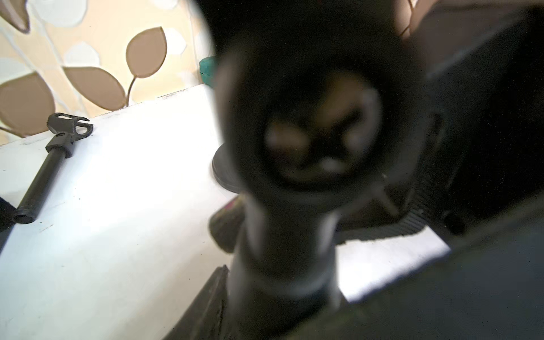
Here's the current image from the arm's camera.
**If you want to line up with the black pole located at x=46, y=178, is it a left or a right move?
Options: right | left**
left

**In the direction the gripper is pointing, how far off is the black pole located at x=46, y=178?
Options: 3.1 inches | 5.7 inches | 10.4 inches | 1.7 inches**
5.7 inches

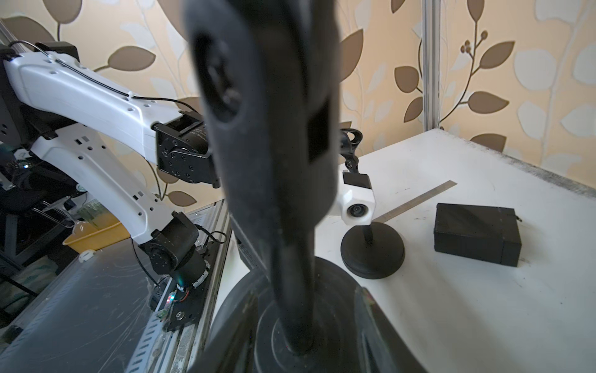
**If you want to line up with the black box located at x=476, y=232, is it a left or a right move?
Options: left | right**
right

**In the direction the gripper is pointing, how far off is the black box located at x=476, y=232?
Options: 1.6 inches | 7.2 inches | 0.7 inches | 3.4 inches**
7.2 inches

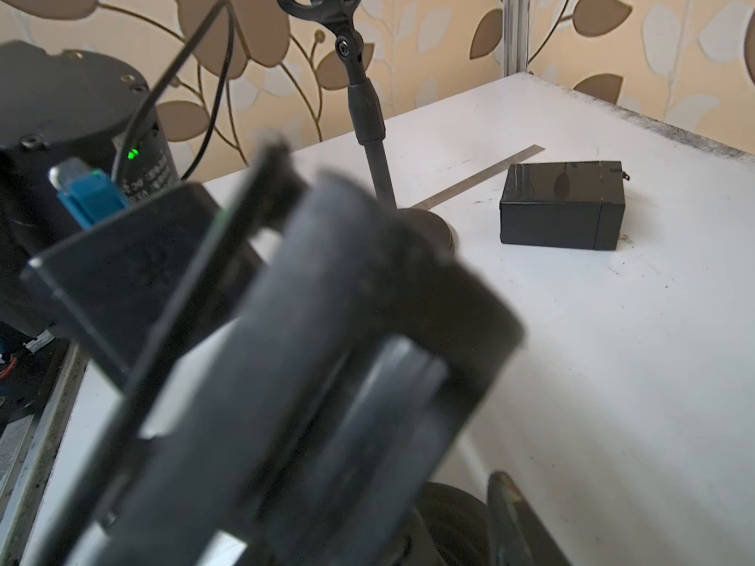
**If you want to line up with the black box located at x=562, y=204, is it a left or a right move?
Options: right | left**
right

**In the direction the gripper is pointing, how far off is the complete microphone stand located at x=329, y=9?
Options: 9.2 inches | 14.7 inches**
9.2 inches

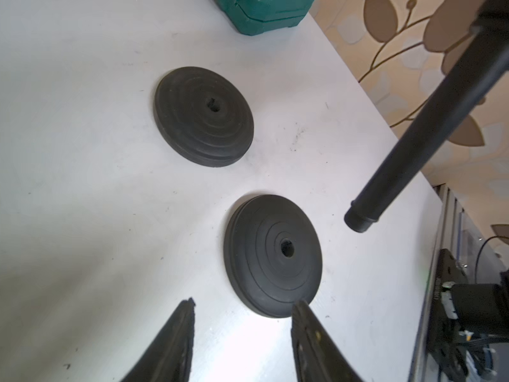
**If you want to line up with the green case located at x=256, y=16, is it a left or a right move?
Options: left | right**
right

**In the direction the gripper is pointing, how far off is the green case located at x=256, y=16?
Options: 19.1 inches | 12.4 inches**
12.4 inches

